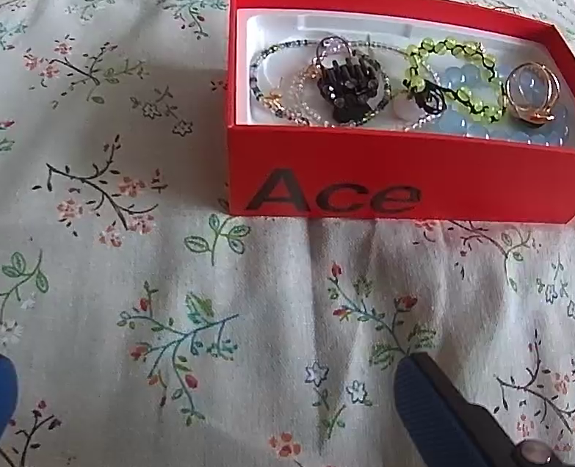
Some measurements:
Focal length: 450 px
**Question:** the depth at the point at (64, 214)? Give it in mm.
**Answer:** 173

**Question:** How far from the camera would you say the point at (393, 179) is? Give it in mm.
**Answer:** 172

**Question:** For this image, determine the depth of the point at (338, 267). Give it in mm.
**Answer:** 189

